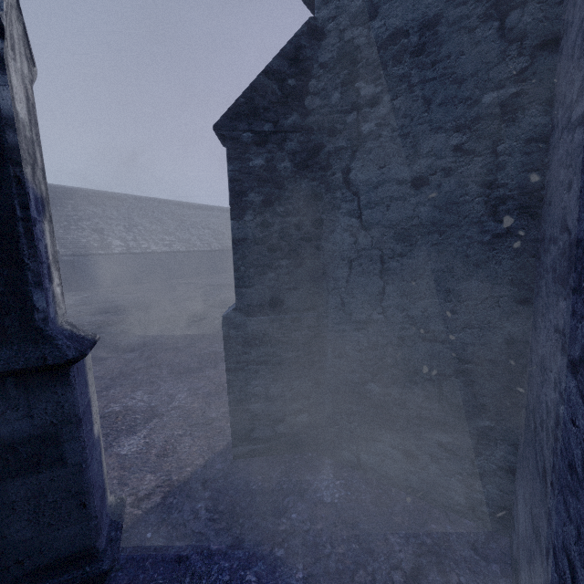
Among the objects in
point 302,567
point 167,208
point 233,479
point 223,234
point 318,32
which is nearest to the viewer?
point 302,567

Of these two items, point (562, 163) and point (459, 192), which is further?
point (459, 192)

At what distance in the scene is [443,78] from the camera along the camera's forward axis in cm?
303

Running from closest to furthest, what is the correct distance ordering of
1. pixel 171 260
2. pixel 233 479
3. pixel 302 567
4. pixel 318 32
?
1. pixel 302 567
2. pixel 318 32
3. pixel 233 479
4. pixel 171 260

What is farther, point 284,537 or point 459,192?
point 284,537

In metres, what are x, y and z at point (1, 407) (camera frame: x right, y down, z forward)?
(-2.32, 0.92, 2.33)

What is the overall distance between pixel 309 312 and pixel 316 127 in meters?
2.52

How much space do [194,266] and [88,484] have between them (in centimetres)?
3136

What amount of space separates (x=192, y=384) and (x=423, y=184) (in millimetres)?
6396

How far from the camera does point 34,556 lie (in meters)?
2.57

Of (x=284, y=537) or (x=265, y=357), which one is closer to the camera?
(x=284, y=537)

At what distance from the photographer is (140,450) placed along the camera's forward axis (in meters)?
4.78

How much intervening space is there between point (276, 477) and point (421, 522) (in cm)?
189

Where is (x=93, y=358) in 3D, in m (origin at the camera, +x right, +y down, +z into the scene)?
(-6.01, 2.00, 8.84)

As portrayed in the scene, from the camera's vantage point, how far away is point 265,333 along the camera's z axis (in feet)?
13.9

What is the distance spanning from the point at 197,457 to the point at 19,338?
10.5 feet

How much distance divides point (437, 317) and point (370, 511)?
8.32 feet

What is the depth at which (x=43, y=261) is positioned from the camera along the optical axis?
2.48 m

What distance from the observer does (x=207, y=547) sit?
3.22 metres

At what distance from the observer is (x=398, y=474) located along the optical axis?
390 cm

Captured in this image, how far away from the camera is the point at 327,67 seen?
3678mm

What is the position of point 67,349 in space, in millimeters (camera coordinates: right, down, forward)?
(-1909, 494, 2488)

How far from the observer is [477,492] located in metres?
3.37
